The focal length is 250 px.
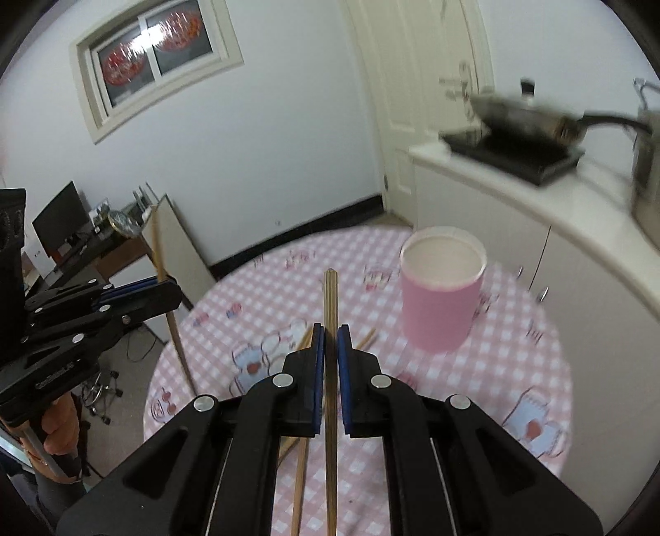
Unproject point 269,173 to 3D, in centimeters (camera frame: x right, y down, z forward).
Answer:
(-37.4, -59.7, 149.6)

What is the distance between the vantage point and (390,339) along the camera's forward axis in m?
0.28

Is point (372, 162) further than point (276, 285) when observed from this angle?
Yes

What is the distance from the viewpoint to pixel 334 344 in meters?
0.11

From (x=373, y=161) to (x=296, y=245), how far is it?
144.8 cm

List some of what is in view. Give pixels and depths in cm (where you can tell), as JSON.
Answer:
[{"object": "table", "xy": [516, 371], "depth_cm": 20.1}, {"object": "desk", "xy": [95, 248]}, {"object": "pink cup", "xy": [439, 295], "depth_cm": 19.0}]

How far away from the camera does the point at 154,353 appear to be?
4.245ft

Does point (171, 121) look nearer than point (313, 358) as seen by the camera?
No

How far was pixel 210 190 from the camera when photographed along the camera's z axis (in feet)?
4.62

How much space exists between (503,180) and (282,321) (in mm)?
453

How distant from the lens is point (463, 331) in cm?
22.9

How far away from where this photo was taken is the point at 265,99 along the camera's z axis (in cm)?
122.0

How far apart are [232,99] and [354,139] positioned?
82.8 centimetres

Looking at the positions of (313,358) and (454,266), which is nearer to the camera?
(313,358)

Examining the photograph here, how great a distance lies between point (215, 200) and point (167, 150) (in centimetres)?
45.7

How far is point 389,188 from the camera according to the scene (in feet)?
5.57

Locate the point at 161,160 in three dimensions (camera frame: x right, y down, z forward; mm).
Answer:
(-992, -645, 1181)

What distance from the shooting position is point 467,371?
224 millimetres
